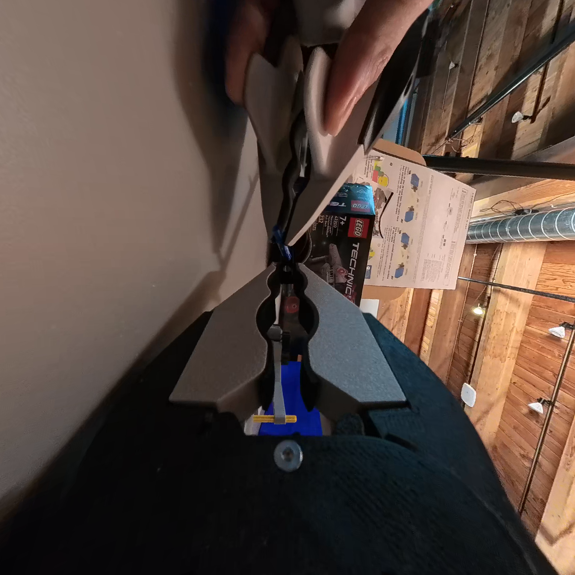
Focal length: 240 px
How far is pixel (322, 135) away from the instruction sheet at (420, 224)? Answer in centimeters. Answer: Approximately 57.1 cm.
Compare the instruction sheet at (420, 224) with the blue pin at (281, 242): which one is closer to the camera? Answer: The blue pin is in front.
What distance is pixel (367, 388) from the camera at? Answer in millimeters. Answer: 67 mm or so.
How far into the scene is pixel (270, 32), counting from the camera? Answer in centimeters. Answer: The camera is 11.0 cm from pixel (270, 32).
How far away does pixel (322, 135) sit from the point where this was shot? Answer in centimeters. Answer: 10.9 cm, roughly.
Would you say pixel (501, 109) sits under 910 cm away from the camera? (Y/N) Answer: Y
